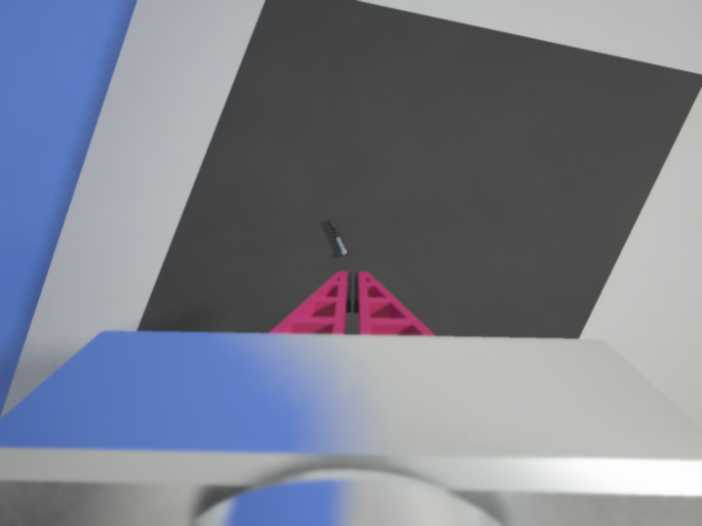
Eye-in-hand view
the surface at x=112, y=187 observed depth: 308 millimetres.
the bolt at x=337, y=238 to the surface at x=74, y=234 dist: 277 millimetres.
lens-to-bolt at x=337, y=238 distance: 241 millimetres.
